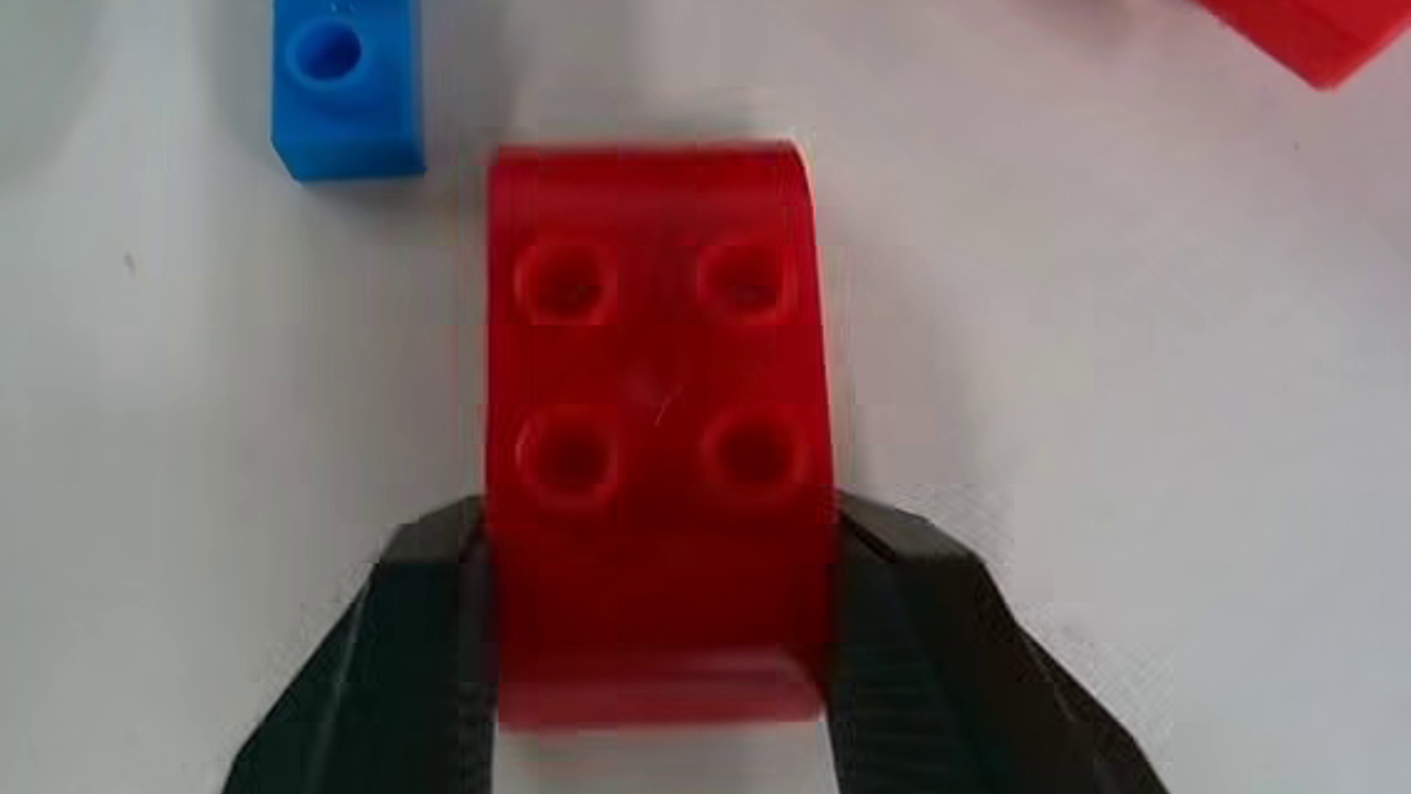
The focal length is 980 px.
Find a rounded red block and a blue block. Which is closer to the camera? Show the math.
Rounded red block: at (658, 437), depth ~ 8.5 cm
Blue block: at (345, 85), depth ~ 10.6 cm
Comparison: 8.5 < 10.6
Answer: rounded red block
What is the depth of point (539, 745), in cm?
10.4
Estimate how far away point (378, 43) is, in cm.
10.9
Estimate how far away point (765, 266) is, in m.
0.089
